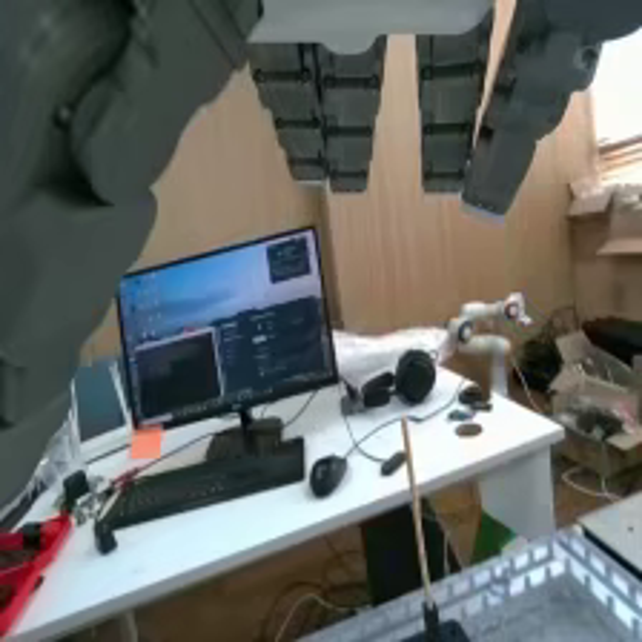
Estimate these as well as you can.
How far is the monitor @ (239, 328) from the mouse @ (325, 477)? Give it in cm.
41.1 cm

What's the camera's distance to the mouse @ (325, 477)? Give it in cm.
77.2 cm

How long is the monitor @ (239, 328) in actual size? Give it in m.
0.538 m

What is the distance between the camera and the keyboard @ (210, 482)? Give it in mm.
873 mm

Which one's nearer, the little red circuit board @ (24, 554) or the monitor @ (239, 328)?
The little red circuit board

